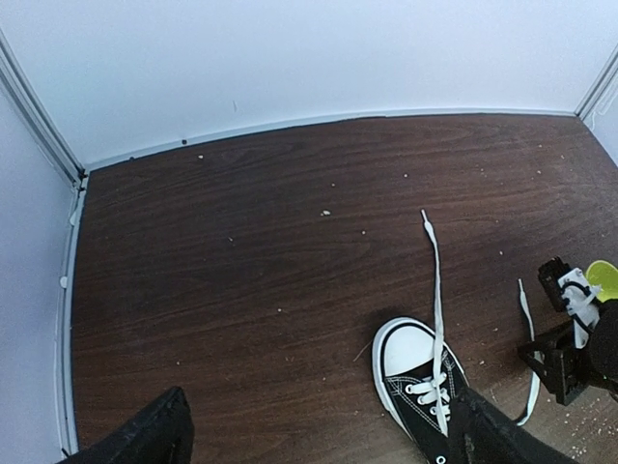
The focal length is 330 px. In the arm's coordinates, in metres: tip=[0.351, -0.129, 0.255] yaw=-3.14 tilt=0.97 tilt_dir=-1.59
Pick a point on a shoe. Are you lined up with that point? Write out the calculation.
Shoe: pixel (407, 386)
Going straight down, the gripper lands at: (310, 417)
Error right in the image ≈ 0.092 m
Error up in the image ≈ 0.028 m
Image right, in the arm's axes = (cos(yaw), sin(yaw)) = (cos(-3.14), sin(-3.14)) = (-1.000, -0.002)
Image up, in the arm's axes = (-sin(yaw), cos(yaw)) = (0.002, -1.000)
Move = error right × image right + error up × image up = 0.092 × (-1.000, -0.002) + 0.028 × (0.002, -1.000) = (-0.092, -0.028) m
Goal = tip + move = (0.351, -0.129) + (-0.092, -0.028) = (0.259, -0.157) m
Distance to move = √((-0.092)² + (-0.028)²) = 0.096 m
Lined up (within 0.02 m)? 0.096 ≥ 0.02, so no
